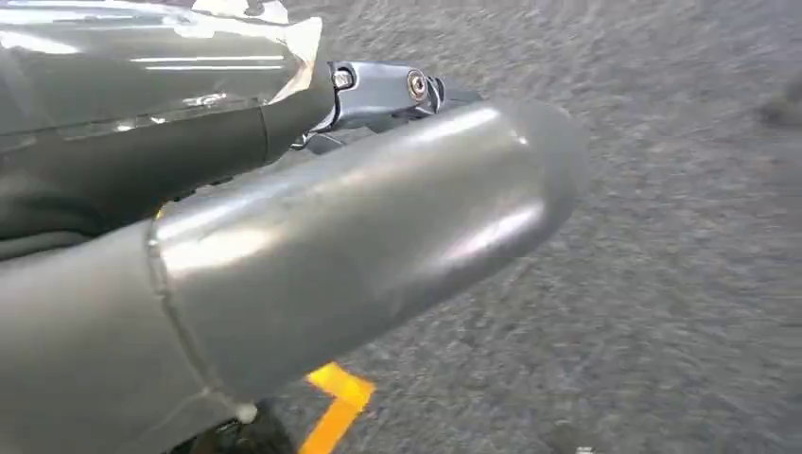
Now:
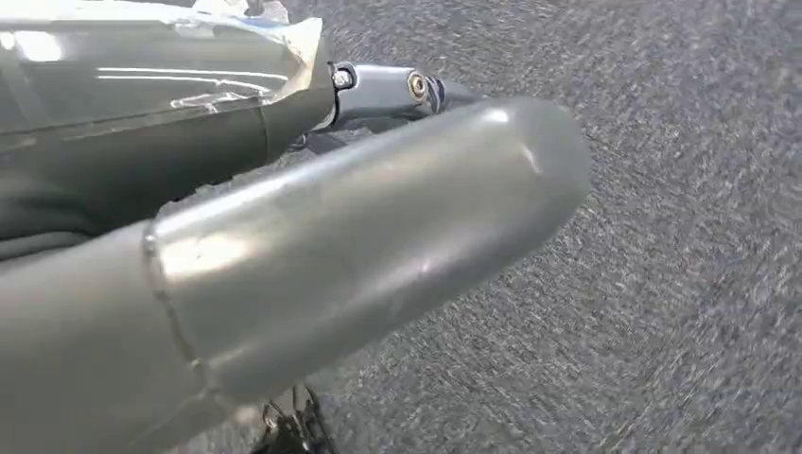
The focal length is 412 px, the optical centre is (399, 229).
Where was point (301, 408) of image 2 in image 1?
hidden
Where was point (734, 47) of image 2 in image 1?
[588, 35]
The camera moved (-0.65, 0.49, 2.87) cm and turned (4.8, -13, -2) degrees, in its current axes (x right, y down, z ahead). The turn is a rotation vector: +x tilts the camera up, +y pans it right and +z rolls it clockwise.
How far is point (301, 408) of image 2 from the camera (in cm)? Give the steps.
Match in image 1: hidden, so can't triangulate
Estimated depth ≈ 54.2 cm
